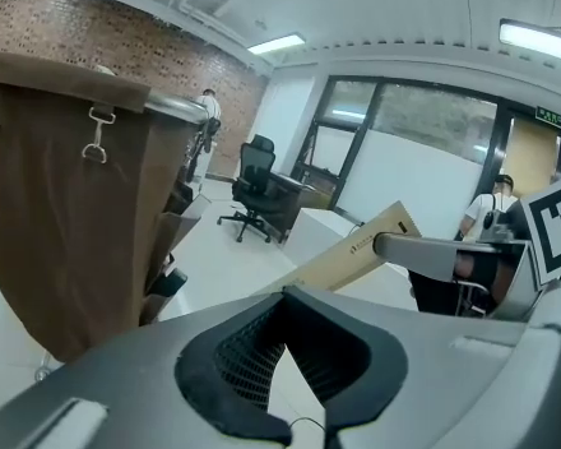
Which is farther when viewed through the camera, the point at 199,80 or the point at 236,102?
the point at 236,102

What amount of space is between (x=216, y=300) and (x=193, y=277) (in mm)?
245

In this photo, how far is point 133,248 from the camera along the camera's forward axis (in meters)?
0.226

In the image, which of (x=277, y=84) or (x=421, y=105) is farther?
(x=277, y=84)

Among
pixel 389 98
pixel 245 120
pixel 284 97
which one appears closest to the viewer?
pixel 389 98

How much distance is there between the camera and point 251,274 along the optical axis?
1.653 metres

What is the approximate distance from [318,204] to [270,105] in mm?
2243

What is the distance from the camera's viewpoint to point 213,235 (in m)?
1.928

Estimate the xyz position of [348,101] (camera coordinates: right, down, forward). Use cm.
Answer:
(108.1, -186.1, 248.3)

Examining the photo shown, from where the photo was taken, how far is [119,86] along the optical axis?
0.392 feet

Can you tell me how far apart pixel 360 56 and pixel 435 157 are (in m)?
1.672

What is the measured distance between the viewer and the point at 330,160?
2.801 meters

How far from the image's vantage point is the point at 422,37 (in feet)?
3.978

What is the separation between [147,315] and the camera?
363mm

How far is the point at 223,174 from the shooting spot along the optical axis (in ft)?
12.385

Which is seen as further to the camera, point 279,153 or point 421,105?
point 279,153

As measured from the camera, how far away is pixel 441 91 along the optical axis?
1.579m

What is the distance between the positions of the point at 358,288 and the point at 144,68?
4.115m

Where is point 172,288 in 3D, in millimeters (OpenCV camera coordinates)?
(-224, 143, 375)

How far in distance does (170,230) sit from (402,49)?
291.5 centimetres

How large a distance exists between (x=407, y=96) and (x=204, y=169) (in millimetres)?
3292

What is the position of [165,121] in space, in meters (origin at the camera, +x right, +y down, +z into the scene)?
(-0.137, -0.116, 0.182)

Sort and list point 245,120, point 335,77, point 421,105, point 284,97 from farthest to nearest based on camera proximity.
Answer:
point 245,120, point 284,97, point 335,77, point 421,105
